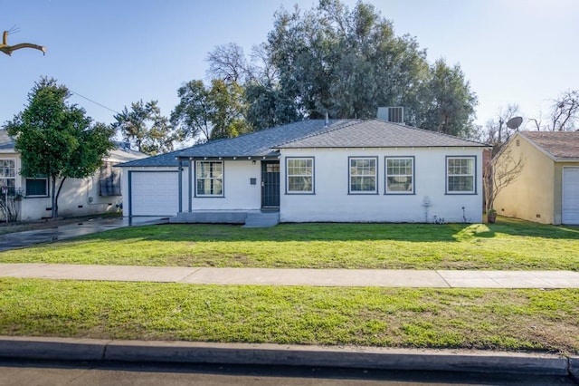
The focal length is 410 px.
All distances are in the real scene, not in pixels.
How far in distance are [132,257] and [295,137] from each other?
38.4ft

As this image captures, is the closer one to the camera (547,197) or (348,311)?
(348,311)

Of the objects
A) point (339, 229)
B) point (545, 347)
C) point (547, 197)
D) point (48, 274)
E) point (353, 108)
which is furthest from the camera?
point (353, 108)

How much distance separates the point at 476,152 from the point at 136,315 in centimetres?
1421

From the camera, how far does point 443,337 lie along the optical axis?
443cm

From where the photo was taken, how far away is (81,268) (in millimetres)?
8023

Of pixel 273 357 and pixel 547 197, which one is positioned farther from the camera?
pixel 547 197

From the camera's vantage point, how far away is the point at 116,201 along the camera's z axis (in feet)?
82.5

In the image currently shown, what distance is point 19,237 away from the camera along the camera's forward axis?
13.3 m

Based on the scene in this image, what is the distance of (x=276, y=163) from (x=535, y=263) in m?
11.4

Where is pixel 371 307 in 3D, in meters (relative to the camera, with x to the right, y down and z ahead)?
(1.07, 1.50, 5.33)

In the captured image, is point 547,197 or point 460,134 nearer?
point 547,197

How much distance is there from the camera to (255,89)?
2950 centimetres

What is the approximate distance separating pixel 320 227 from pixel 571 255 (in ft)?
24.0

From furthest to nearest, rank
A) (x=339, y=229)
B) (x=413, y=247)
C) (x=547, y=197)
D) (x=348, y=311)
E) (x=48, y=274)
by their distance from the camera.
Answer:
(x=547, y=197) → (x=339, y=229) → (x=413, y=247) → (x=48, y=274) → (x=348, y=311)

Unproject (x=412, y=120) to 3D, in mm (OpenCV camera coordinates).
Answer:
(8964, -5221, 29516)

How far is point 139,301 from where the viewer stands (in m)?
5.72

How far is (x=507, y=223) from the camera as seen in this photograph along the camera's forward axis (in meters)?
16.0

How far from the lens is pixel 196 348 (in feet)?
14.3

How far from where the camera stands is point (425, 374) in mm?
4047

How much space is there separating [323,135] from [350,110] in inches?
450

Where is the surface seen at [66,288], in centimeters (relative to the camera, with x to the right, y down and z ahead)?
(-352, 151, 643)

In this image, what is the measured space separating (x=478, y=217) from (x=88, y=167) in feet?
57.1
